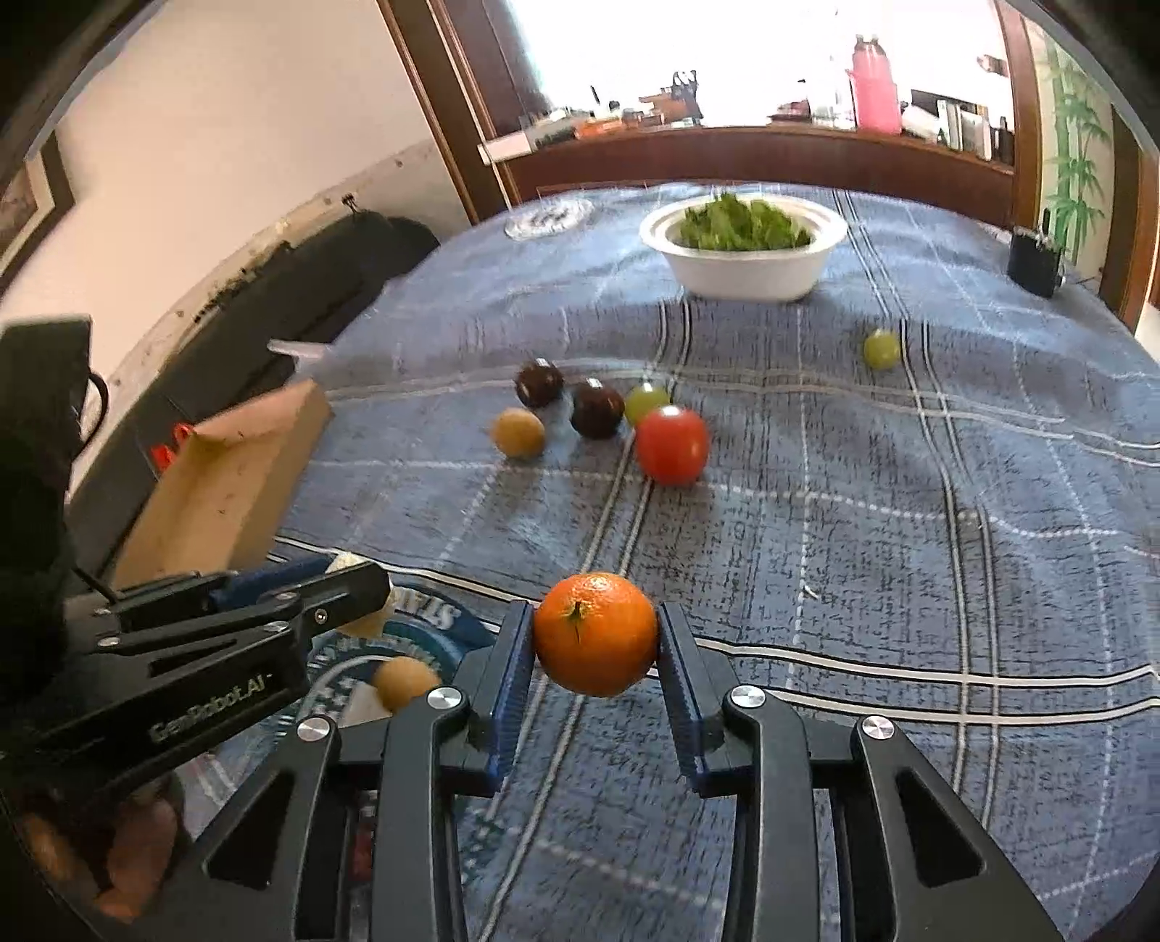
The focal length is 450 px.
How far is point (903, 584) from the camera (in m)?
0.138
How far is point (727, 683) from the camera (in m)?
0.084
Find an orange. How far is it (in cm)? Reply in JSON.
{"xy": [597, 632], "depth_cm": 10.4}
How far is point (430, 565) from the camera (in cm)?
20.5
